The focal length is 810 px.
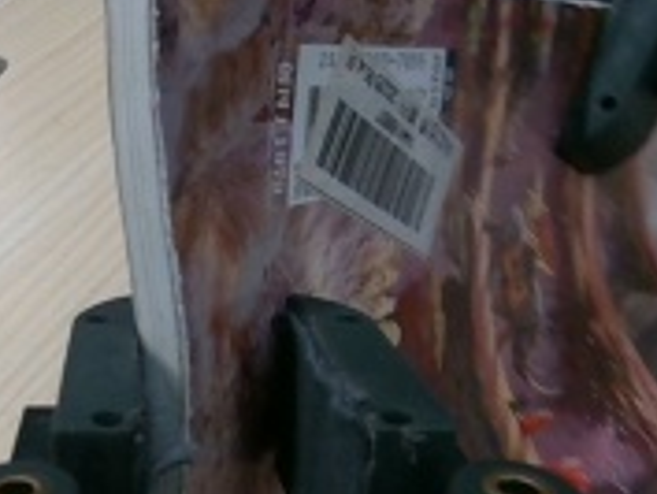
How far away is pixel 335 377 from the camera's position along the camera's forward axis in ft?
0.28

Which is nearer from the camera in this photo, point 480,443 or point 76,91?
point 480,443

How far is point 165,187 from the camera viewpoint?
0.08m

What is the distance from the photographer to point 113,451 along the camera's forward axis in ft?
0.23

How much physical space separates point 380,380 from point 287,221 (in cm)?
2.8

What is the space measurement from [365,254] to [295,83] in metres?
0.04

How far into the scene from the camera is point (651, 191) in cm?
24.9

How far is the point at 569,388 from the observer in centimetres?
21.0

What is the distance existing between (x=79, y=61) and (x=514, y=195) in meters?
0.31

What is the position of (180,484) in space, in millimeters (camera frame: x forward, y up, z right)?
(83, -25, -16)

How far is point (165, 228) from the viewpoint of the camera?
0.08m

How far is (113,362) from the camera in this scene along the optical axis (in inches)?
3.20

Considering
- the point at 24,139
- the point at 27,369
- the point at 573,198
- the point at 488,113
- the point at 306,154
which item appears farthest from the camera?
the point at 24,139

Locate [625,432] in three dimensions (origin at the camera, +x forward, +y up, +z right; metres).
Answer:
(0.212, -0.046, 0.070)

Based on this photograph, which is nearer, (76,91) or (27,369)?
(27,369)

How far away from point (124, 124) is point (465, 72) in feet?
0.30

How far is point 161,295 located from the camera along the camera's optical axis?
8.4cm

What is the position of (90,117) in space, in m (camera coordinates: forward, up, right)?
(0.368, 0.061, -0.111)

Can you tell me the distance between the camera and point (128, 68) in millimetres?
80

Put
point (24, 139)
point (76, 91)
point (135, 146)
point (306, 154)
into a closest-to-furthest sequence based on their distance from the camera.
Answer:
point (135, 146), point (306, 154), point (24, 139), point (76, 91)

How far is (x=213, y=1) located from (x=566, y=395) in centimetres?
15.2

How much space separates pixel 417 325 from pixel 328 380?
0.07 m

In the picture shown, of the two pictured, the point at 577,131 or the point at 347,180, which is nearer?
the point at 347,180
